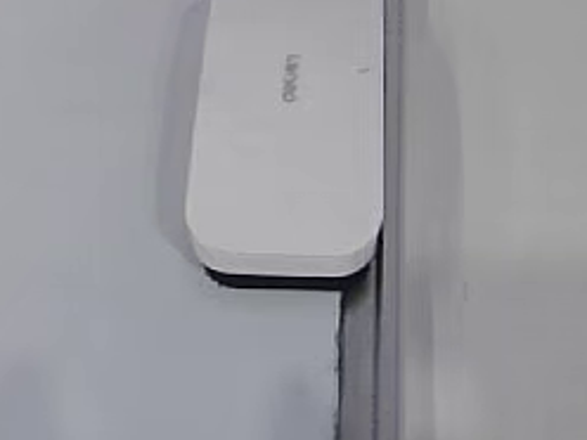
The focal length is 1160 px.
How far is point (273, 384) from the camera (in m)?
0.351
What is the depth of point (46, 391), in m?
0.354
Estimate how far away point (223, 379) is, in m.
0.353
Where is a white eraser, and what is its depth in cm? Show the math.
Pixel: (285, 166)
Opposite edges: (195, 131), (382, 131)
Apparent span = 382 - 195 = 187 px
Real span: about 6.4 cm
Depth = focal length * real span / apparent span = 1160 * 6.4 / 187 = 39.7 cm
